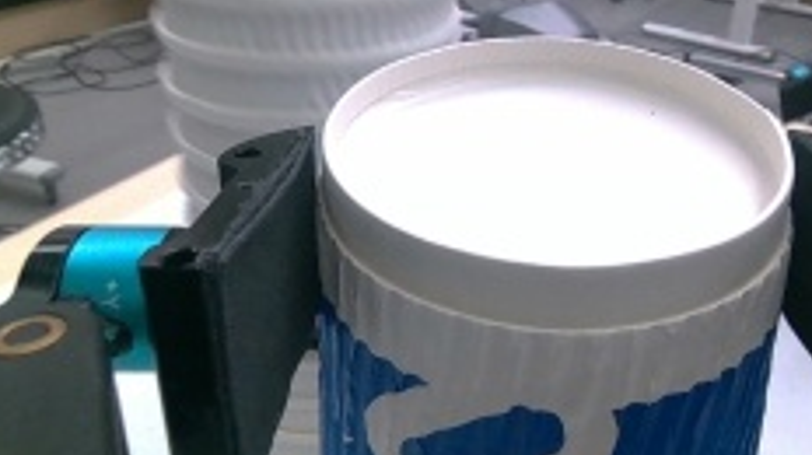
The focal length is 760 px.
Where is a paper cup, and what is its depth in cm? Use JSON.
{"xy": [554, 176], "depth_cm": 8.5}
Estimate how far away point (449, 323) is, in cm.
6.9
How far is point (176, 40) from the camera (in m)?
0.177
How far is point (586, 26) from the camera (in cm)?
218.3
